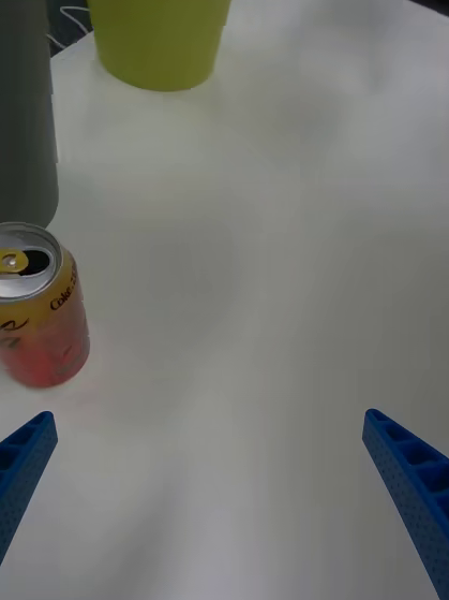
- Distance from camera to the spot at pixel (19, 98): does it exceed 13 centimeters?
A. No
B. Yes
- B. Yes
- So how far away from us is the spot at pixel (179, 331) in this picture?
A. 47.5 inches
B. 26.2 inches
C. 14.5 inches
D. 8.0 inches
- C. 14.5 inches
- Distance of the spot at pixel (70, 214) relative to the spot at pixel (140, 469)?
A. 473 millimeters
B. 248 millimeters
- B. 248 millimeters
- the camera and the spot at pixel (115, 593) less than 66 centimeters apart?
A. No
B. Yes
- B. Yes
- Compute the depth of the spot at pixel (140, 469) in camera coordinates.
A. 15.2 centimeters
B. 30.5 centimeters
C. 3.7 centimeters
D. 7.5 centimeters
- B. 30.5 centimeters
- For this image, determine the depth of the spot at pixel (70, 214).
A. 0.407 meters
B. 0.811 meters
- A. 0.407 meters
